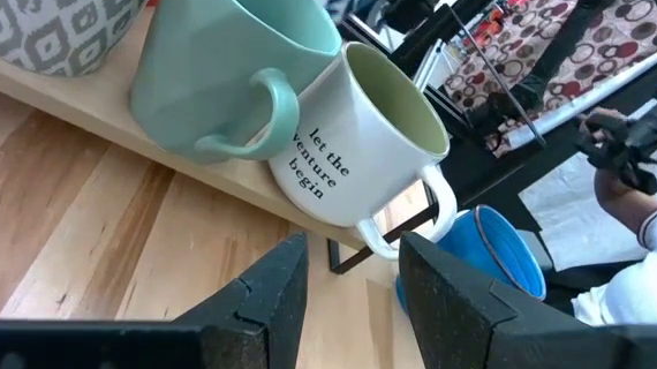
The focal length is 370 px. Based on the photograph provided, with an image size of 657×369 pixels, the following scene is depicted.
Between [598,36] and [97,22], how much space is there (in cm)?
301.5

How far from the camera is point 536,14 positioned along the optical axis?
319.4cm

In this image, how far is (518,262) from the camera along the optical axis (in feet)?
1.057

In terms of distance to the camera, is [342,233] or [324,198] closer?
[324,198]

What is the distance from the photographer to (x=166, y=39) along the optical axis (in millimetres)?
161

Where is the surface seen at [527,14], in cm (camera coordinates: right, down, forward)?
(175.6, -150.2, 328.3)

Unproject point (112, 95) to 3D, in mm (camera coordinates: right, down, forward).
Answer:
(-120, -50, 205)

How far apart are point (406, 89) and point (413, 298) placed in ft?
0.685

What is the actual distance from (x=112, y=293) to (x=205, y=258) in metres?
0.059

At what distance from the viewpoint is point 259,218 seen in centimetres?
29.2

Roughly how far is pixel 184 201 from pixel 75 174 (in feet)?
0.216

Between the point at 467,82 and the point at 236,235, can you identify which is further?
the point at 467,82

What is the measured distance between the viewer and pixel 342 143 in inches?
8.05

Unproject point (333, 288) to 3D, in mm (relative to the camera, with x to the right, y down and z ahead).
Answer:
(4, 84, 301)

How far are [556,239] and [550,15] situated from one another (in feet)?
6.590

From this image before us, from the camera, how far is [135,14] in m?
0.185

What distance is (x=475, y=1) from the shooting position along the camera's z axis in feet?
2.180

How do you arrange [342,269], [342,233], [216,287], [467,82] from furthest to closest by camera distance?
[467,82]
[342,269]
[342,233]
[216,287]

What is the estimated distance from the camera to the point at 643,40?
2.143 meters

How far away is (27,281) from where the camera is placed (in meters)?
0.169

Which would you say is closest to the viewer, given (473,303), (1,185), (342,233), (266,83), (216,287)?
(473,303)

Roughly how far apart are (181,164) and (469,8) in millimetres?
646

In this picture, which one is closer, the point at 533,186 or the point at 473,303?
the point at 473,303
